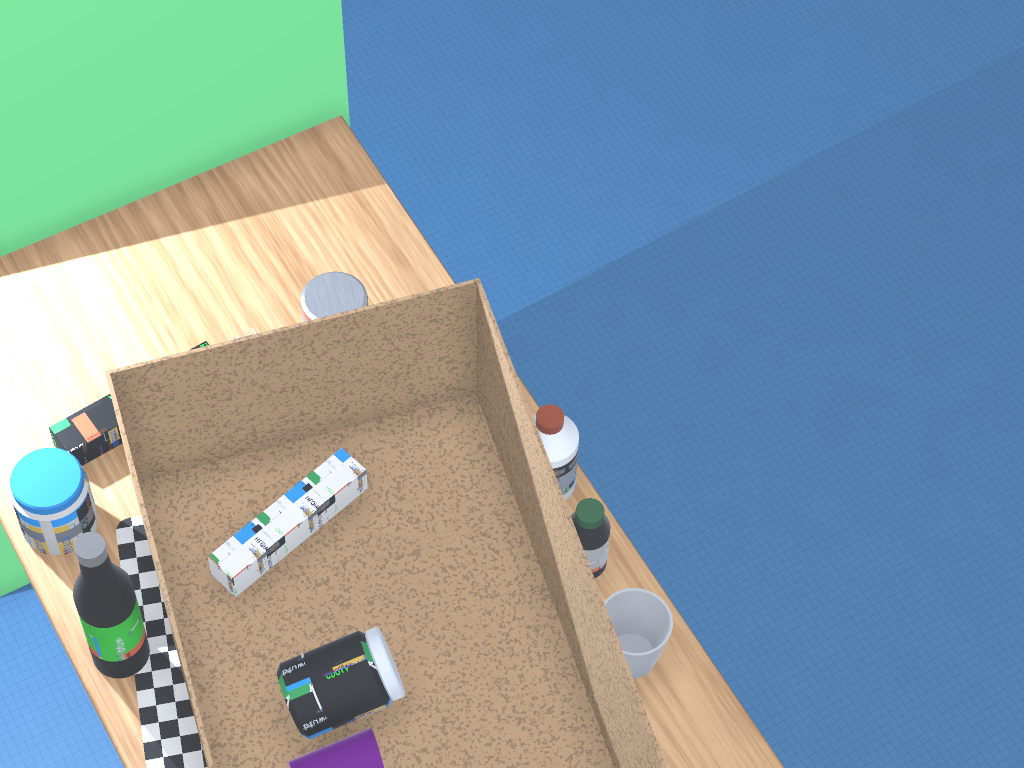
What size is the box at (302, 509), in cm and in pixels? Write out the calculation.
True size ≈ 19.8 cm
Edge pixels: (217, 579), (359, 463)
Size in the image = √((359 − 217)² + (579 − 463)²) = 183 px
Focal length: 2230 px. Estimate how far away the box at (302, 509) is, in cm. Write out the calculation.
Depth = focal length × true size / size in the image = 2230 × 19.8 / 183 = 241.3 cm
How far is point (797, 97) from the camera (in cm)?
372.5
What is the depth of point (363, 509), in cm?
243.6
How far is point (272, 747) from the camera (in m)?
2.280
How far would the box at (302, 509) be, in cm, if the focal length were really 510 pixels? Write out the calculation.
Depth = focal length × true size / size in the image = 510 × 19.8 / 183 = 55.2 cm
